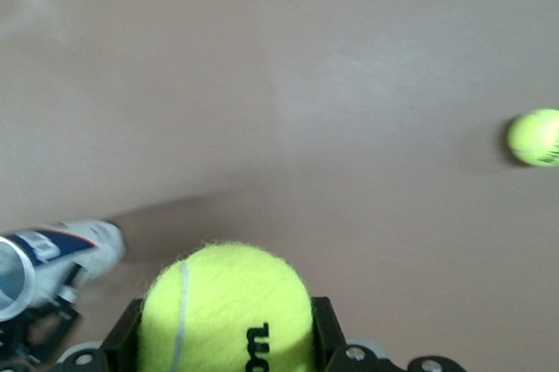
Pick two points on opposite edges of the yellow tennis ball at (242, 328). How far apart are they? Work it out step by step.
True span ≈ 5.8 cm
Endpoints: (139, 328), (313, 328)
Span in the image = 313 - 139 = 174 px
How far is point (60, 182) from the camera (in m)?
0.574
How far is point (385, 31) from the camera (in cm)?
50.7
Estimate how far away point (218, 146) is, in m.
0.545
